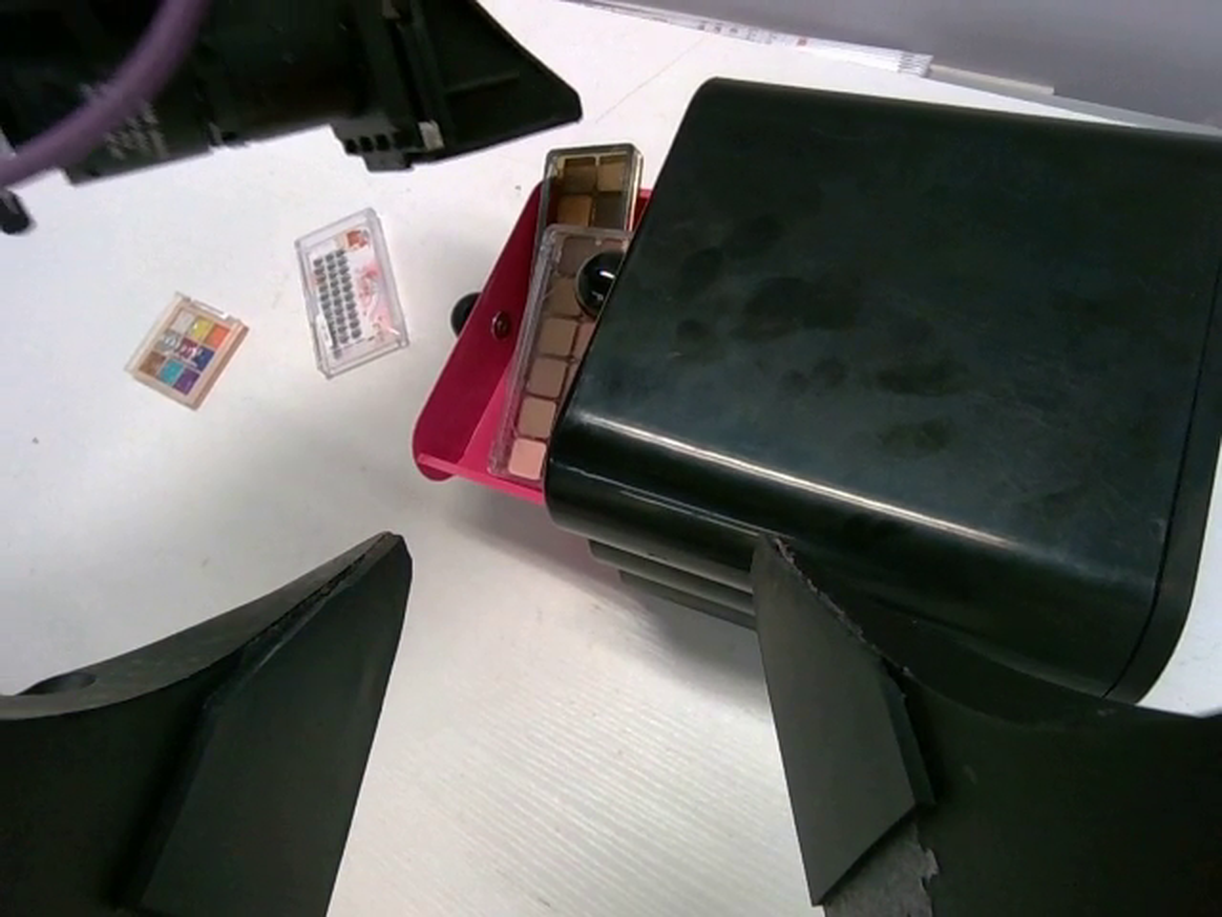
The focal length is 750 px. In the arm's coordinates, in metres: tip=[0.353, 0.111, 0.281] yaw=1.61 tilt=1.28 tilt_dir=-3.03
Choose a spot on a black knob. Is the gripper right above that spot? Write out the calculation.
Black knob: at (592, 277)
Going straight down, the gripper lands at: (714, 689)
Gap right in the picture ≈ -0.026 m
Gap up in the picture ≈ 0.144 m
Picture right, in the arm's axes = (cos(yaw), sin(yaw)) = (cos(1.61), sin(1.61)) = (-0.039, 0.999)
Picture up, in the arm's axes = (-sin(yaw), cos(yaw)) = (-0.999, -0.039)
Move = gap right × picture right + gap up × picture up = -0.026 × (-0.039, 0.999) + 0.144 × (-0.999, -0.039) = (-0.143, -0.032) m
New position = tip + move = (0.353, 0.111) + (-0.143, -0.032) = (0.210, 0.079) m
Length of the move = √((-0.143)² + (-0.032)²) = 0.147 m
Lined up (within 0.02 m)? 0.147 ≥ 0.02, so no
